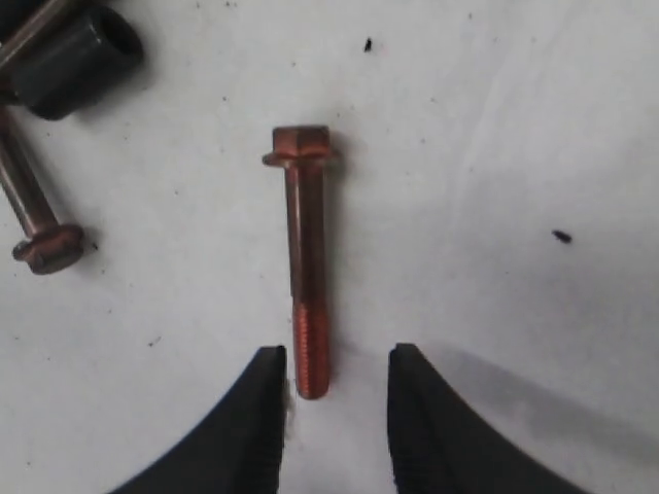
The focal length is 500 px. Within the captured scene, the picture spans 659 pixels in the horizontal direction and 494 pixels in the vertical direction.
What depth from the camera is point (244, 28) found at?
13.0cm

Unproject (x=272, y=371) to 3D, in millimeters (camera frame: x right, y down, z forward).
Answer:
(-13, 29, 99)

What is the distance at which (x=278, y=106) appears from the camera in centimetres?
13.2

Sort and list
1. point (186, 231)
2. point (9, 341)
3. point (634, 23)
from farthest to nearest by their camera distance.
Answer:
1. point (9, 341)
2. point (186, 231)
3. point (634, 23)

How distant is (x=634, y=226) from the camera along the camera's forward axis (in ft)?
0.366

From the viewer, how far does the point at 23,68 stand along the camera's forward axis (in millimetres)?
142

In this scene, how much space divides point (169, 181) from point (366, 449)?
0.096 meters

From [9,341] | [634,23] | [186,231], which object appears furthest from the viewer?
[9,341]

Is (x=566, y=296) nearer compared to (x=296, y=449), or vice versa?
(x=566, y=296)

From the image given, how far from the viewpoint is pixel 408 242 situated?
12.9cm

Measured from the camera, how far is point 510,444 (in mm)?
78

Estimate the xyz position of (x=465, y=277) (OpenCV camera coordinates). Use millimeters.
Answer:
(32, 13, 126)

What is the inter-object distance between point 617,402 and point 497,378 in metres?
0.027

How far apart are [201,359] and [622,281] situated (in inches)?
4.66

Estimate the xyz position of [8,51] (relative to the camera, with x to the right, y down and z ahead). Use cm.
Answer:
(-9.5, -5.0, 14.6)

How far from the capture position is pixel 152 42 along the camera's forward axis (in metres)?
0.140

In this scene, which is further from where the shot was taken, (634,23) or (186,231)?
(186,231)

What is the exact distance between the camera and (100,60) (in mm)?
134

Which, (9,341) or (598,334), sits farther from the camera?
(9,341)

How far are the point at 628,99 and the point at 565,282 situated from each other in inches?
1.67

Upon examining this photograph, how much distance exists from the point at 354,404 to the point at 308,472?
0.029 m

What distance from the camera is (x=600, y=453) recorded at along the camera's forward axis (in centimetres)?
12.6

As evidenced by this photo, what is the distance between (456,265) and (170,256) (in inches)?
3.35
